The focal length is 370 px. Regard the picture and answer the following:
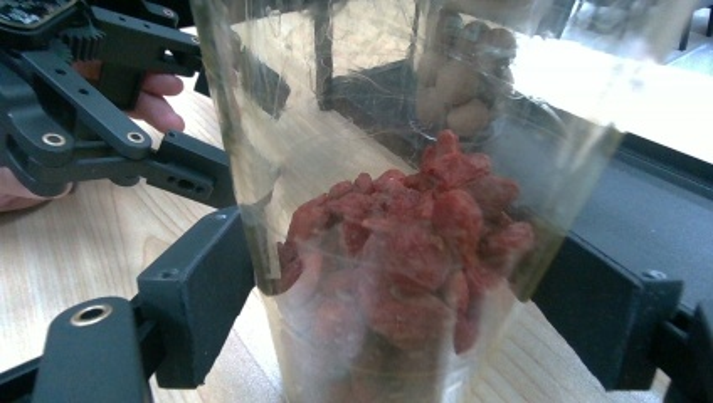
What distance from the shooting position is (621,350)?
0.219 feet

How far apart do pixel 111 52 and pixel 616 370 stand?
0.241 m

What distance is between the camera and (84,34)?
6.78 inches

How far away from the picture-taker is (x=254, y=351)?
13.8 cm

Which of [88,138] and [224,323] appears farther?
[88,138]

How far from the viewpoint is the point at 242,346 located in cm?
13.9

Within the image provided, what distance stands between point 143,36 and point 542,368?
24.1cm

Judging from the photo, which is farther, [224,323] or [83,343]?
[224,323]

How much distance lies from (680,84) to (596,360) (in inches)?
15.94

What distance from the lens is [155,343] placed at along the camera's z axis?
0.217 ft

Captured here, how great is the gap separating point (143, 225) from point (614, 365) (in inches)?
7.78

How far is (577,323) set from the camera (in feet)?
0.253

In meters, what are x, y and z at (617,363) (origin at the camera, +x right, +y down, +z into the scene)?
(0.049, 0.030, 0.068)

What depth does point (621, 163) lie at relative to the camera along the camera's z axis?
0.215 metres

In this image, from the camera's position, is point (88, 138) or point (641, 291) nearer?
point (641, 291)

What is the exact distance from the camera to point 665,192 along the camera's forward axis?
0.196m

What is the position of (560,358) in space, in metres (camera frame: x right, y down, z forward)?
(0.077, 0.059, 0.137)
